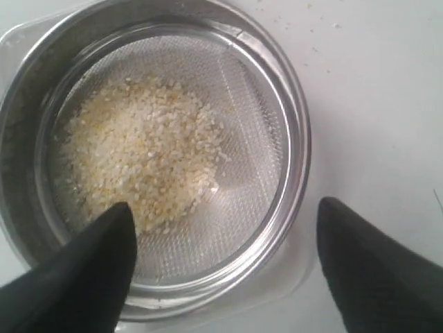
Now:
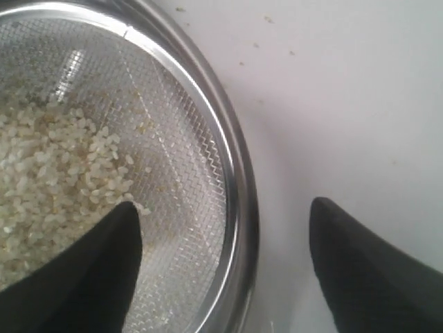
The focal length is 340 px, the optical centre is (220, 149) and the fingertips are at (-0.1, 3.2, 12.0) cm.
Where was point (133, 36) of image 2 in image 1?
[232, 50]
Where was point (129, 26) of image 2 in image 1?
[231, 43]
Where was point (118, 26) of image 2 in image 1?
[224, 43]
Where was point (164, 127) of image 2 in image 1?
[243, 112]
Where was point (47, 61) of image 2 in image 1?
[171, 63]
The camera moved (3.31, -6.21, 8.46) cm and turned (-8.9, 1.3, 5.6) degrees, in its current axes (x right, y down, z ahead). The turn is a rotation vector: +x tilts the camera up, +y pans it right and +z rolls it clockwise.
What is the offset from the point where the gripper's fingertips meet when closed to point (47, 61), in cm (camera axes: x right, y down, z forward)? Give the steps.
In image 1: (171, 63)
Lens distortion: small
Without the rotation = (171, 63) rotated by (8.9, -1.3, -5.6) degrees = (149, 10)
Shift in x = 149 - 47 = 102 px
Pixels from centre = 149 - 220 = -71 px
Depth = (focal length * move right - pixels from centre * move ahead) / shift = (340 * 3.31 - (-71) * 8.46) / 102 = (1125.4 - (-600.66)) / 102 = 1726.06 / 102 = 16.9 cm
Right of the camera = (x - centre x) * depth / focal length = (47 - 220) * 16.9 / 340 = -8.6 cm
Down from the camera = (y - centre y) * depth / focal length = (61 - 149) * 16.9 / 340 = -4.4 cm
Offset = (right, down, depth) - fingertips = (-8.6, -4.4, 16.9) - (-0.1, 3.2, 12.0) = (-8.5, -7.6, 4.9) cm
Would the fingertips close on that exact spot? no
